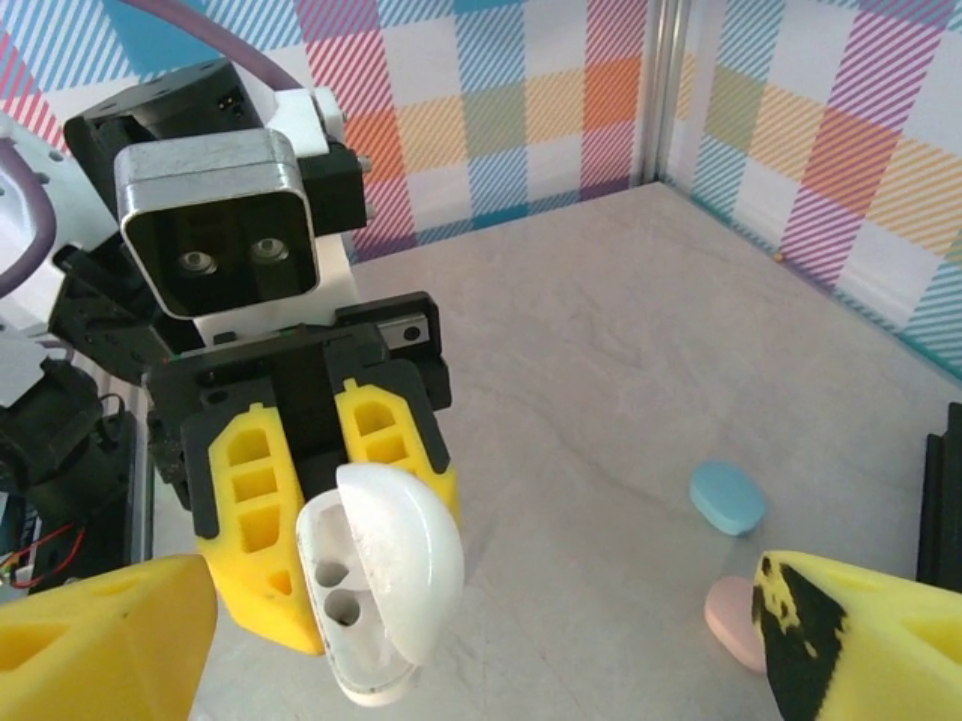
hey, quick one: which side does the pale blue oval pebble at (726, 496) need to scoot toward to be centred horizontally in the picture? Left.
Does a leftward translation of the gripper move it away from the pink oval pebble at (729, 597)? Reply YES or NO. YES.
